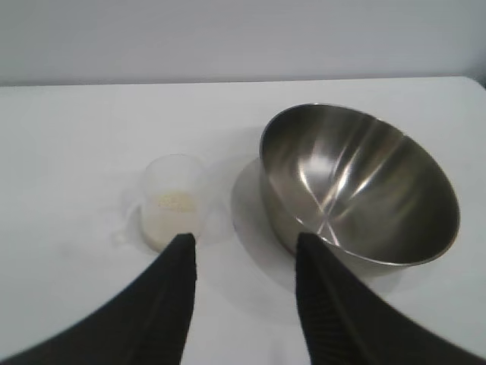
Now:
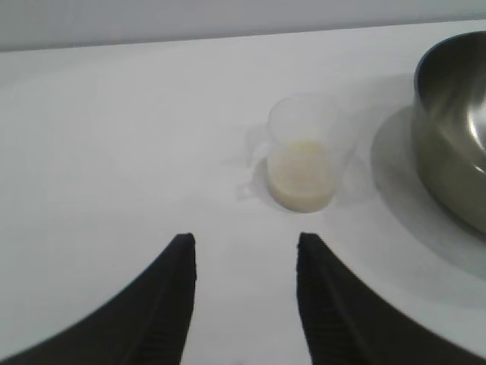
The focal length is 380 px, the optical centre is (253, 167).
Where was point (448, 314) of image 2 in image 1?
[285, 329]
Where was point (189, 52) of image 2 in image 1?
[61, 98]
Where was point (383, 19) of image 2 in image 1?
[242, 75]
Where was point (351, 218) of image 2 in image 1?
[214, 257]
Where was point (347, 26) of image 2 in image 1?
[212, 79]
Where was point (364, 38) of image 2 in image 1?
[226, 92]
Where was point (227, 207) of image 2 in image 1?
[103, 255]
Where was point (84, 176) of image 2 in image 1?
out of view
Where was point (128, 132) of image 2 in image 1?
out of view
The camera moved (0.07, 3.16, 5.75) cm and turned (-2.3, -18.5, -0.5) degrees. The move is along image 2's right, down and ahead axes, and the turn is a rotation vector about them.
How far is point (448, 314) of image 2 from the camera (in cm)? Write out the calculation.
Match in image 1: (285, 329)
Lens distortion: small
Without the rotation = (285, 329) rotated by (2.3, 18.5, 0.5) degrees = (414, 325)
Shift in x = 414 - 448 = -34 px
Pixels from centre = 414 - 253 = 161 px
Depth = (focal length * move right - pixels from centre * move ahead) / shift = (380 * 0.07 - 161 * 5.75) / (-34) = (26.6 - 925.75) / (-34) = -899.15 / (-34) = 26.4 cm
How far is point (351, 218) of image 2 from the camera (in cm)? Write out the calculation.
Match in image 1: (214, 257)
Lens distortion: small
Without the rotation = (214, 257) rotated by (2.3, 18.5, 0.5) degrees = (337, 243)
Shift in y = 243 - 218 = 25 px
Pixels from centre = 243 - 167 = 76 px
Depth = (focal length * move down - pixels from centre * move ahead) / shift = (380 * 3.16 - 76 * 5.75) / 25 = (1200.8 - 437) / 25 = 763.8 / 25 = 30.6 cm
